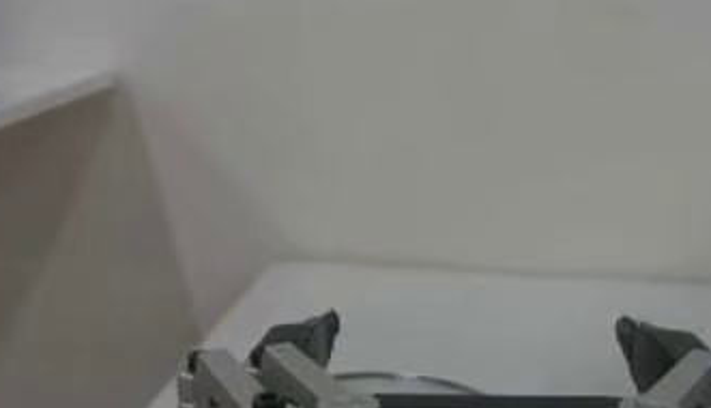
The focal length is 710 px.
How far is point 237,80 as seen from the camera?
0.752 metres

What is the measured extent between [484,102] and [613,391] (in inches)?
11.59

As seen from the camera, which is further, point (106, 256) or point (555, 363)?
point (106, 256)

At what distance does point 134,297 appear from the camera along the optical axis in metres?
0.895

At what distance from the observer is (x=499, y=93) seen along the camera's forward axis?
672mm

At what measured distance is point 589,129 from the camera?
65.8 centimetres

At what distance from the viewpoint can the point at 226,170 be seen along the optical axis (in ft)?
2.603

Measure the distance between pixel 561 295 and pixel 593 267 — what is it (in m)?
0.059

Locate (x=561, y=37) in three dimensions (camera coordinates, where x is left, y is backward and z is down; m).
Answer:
(-0.194, -0.636, -0.156)

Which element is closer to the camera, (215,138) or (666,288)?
(666,288)

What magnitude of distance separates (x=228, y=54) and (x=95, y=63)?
0.156m

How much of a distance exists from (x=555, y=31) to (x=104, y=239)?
57.0 centimetres

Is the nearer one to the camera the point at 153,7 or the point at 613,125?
the point at 613,125

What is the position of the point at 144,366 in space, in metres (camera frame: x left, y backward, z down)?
(0.254, -0.929, 0.198)

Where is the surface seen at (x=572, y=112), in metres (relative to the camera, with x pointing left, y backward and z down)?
(-0.209, -0.657, -0.088)

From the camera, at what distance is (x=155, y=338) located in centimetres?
90.8

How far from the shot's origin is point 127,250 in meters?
0.873

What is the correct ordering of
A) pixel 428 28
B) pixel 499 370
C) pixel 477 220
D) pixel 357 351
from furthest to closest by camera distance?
pixel 477 220 → pixel 428 28 → pixel 357 351 → pixel 499 370

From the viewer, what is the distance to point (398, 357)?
609mm

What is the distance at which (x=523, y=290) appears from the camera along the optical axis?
681 mm

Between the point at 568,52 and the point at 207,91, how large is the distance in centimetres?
37.6

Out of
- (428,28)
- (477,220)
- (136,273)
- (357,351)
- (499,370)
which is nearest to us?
(499,370)

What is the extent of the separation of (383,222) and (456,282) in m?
0.103
